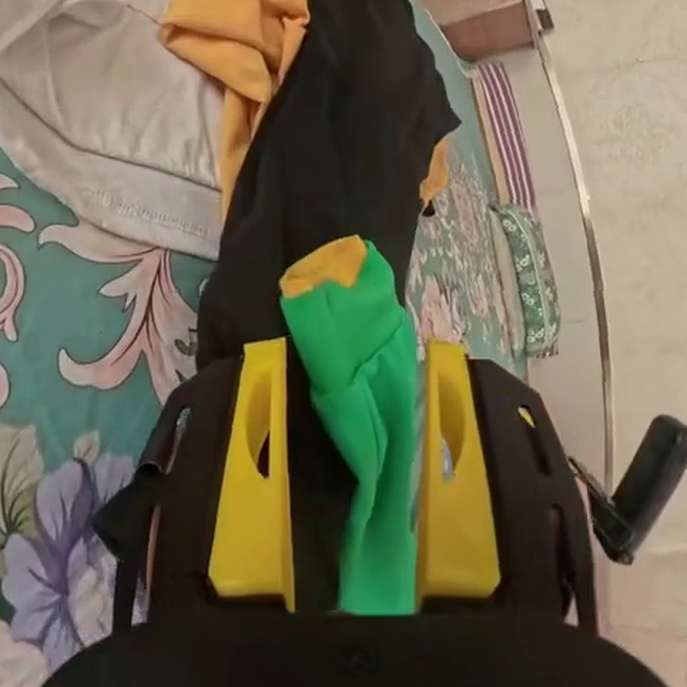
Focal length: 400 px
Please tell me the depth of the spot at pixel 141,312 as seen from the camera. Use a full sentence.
From where the picture was taken, the spot at pixel 141,312 is about 236mm away.
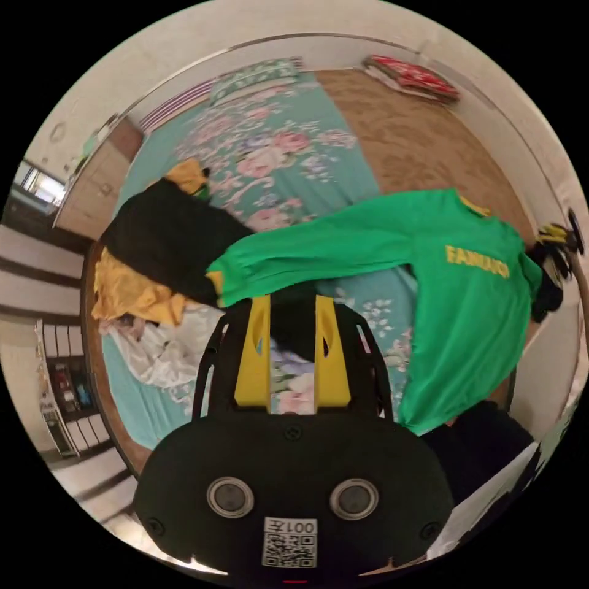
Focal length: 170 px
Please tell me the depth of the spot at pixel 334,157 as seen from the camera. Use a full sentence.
From where the picture was taken, the spot at pixel 334,157 is about 425mm away.
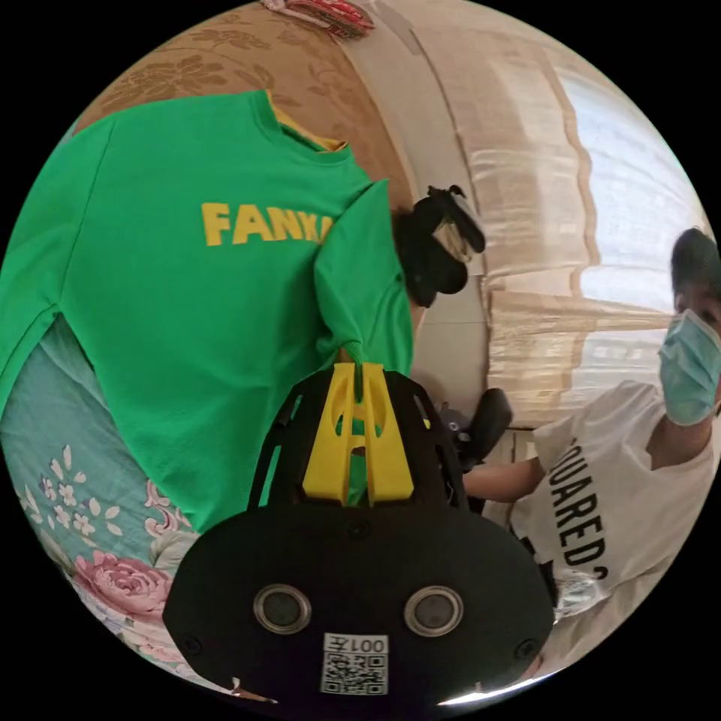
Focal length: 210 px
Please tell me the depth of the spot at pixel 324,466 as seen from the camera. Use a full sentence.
From where the picture was taken, the spot at pixel 324,466 is about 68mm away.
